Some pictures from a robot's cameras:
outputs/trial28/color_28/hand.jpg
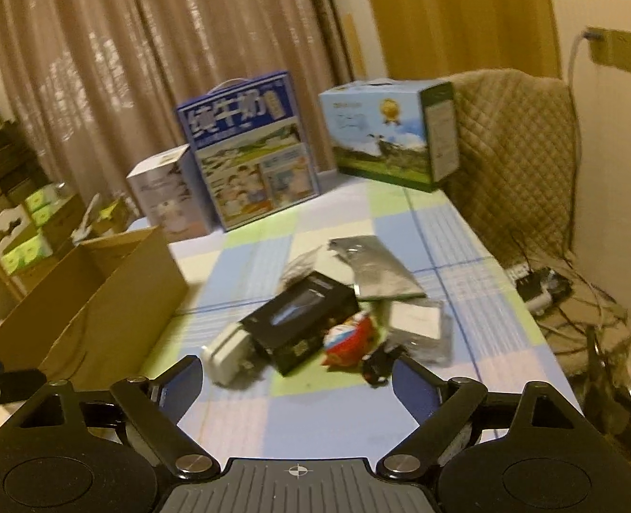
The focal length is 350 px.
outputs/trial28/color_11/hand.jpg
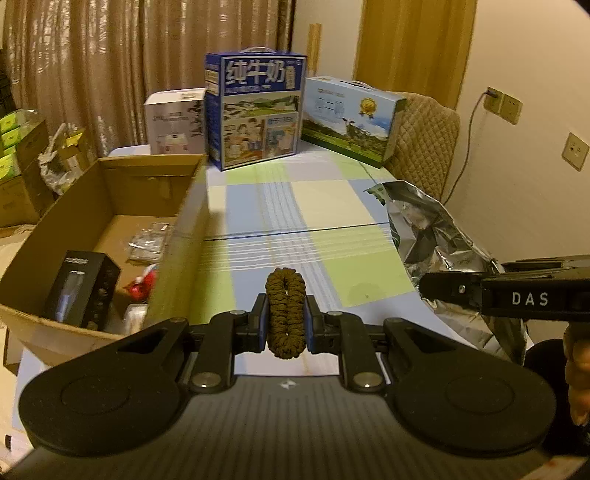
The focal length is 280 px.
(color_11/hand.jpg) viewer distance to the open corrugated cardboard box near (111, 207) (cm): 45.3
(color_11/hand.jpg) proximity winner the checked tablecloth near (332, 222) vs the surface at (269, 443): surface at (269, 443)
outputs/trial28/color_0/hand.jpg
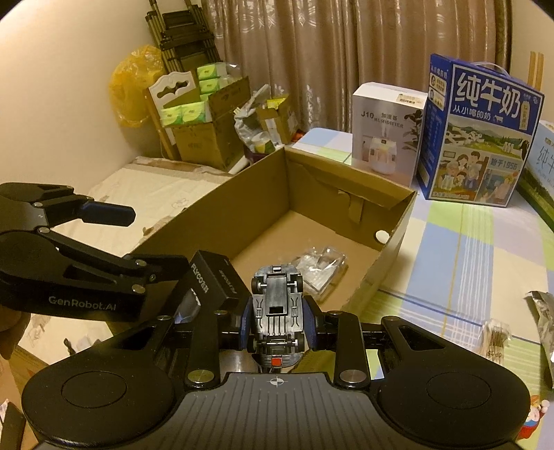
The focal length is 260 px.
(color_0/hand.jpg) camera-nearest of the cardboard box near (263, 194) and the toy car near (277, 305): toy car
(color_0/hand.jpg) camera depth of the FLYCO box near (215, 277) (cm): 24.1
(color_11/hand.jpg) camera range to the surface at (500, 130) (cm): 72.1
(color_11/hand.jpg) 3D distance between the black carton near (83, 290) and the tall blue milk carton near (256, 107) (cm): 51.1
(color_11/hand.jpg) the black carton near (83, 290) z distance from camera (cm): 24.3
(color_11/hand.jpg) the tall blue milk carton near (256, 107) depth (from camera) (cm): 58.0
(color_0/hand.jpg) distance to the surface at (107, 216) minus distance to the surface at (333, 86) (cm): -114.7
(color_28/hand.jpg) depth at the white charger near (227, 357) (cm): 36.1
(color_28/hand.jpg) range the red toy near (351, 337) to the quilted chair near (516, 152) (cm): 71.3
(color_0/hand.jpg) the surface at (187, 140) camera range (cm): 109.0
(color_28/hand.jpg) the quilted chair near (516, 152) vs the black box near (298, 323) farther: quilted chair
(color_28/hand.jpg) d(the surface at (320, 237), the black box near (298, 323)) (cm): 25.5
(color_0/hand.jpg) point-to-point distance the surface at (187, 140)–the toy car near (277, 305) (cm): 116.4
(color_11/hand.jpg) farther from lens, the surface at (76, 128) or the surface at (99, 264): surface at (76, 128)
